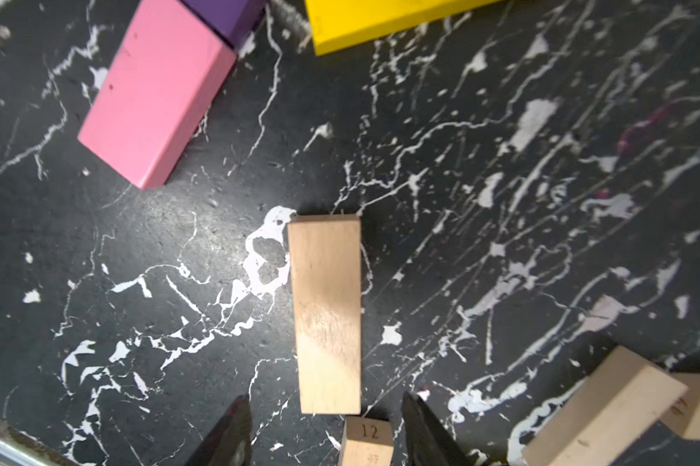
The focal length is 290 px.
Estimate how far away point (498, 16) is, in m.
0.103
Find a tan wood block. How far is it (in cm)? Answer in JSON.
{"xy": [323, 237], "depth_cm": 11.3}
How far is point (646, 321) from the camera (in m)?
0.134
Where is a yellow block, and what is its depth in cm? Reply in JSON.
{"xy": [351, 15], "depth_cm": 9.3}
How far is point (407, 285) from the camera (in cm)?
13.3
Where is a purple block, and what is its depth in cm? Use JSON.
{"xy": [229, 8], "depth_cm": 9.4}
